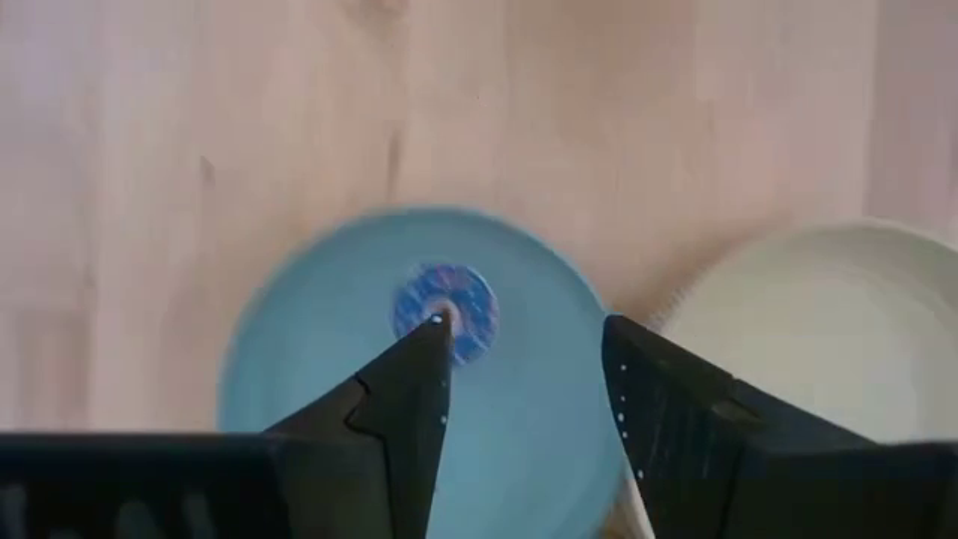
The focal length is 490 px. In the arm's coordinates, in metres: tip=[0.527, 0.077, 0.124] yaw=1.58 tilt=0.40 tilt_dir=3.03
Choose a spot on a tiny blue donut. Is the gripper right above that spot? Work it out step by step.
Tiny blue donut: at (472, 294)
Spot straight below the gripper: (486, 318)
Offset right in the picture: about -0.007 m
Offset up in the picture: about 0.011 m
Picture right, in the arm's axes = (cos(yaw), sin(yaw)) = (cos(1.58), sin(1.58)) = (-0.009, 1.000)
Picture up, in the arm's axes = (-sin(yaw), cos(yaw)) = (-1.000, -0.009)
Move = offset right * picture right + offset up * picture up = -0.007 * (-0.009, 1.000) + 0.011 * (-1.000, -0.009) = (-0.011, -0.007) m
Target = tip + move = (0.527, 0.077) + (-0.011, -0.007) = (0.516, 0.070) m
Length of the move = sqrt((-0.011)^2 + (-0.007)^2) = 0.013 m
Lined up (within 0.02 m)? 0.013 < 0.02, so yes
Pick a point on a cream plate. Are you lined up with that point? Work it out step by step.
Cream plate: at (810, 324)
Spot straight below the gripper: (486, 318)
Offset right in the picture: about 0.163 m
Offset up in the picture: about -0.003 m
Picture right, in the arm's axes = (cos(yaw), sin(yaw)) = (cos(1.58), sin(1.58)) = (-0.009, 1.000)
Picture up, in the arm's axes = (-sin(yaw), cos(yaw)) = (-1.000, -0.009)
Move = offset right * picture right + offset up * picture up = 0.163 * (-0.009, 1.000) + (-0.003) * (-1.000, -0.009) = (0.002, 0.163) m
Target = tip + move = (0.527, 0.077) + (0.002, 0.163) = (0.529, 0.240) m
Length of the move = sqrt(0.002^2 + 0.163^2) = 0.163 m
Lined up (within 0.02 m)? 0.163 >= 0.02, so no
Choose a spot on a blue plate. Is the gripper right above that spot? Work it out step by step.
Blue plate: at (300, 345)
Spot straight below the gripper: (486, 318)
Offset right in the picture: about -0.086 m
Offset up in the picture: about -0.012 m
Picture right, in the arm's axes = (cos(yaw), sin(yaw)) = (cos(1.58), sin(1.58)) = (-0.009, 1.000)
Picture up, in the arm's axes = (-sin(yaw), cos(yaw)) = (-1.000, -0.009)
Move = offset right * picture right + offset up * picture up = -0.086 * (-0.009, 1.000) + (-0.012) * (-1.000, -0.009) = (0.013, -0.086) m
Target = tip + move = (0.527, 0.077) + (0.013, -0.086) = (0.540, -0.009) m
Length of the move = sqrt(0.013^2 + (-0.086)^2) = 0.087 m
Lined up (within 0.02 m)? 0.087 >= 0.02, so no
